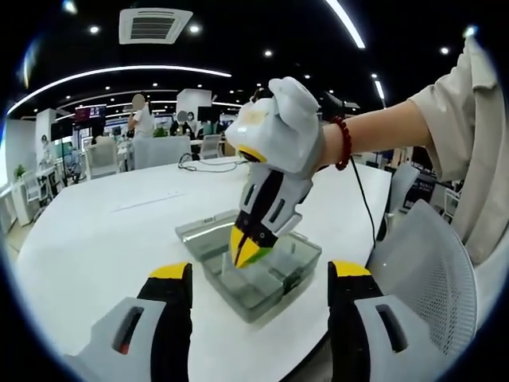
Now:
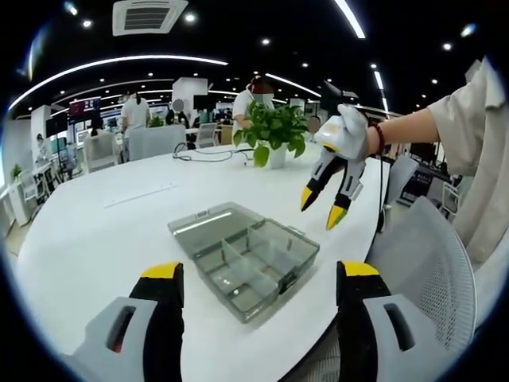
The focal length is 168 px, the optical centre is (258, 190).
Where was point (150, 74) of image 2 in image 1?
[155, 84]
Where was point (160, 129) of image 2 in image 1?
[165, 139]
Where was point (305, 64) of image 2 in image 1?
[307, 76]
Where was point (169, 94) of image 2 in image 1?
[174, 105]
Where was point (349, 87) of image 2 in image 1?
[351, 97]
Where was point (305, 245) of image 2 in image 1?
[308, 248]
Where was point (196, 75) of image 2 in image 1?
[200, 86]
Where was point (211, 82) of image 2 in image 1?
[215, 94]
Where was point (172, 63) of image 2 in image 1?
[177, 73]
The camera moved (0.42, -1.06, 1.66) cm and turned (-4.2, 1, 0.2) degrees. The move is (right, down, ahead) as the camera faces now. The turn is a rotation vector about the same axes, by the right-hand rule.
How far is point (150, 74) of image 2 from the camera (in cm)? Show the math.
Same point in image 1: (155, 84)
Lens distortion: too large to triangulate
Depth ≈ 351.2 cm
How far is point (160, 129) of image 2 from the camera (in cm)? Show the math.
Same point in image 1: (165, 139)
Lens distortion: too large to triangulate
Depth ≈ 103.0 cm
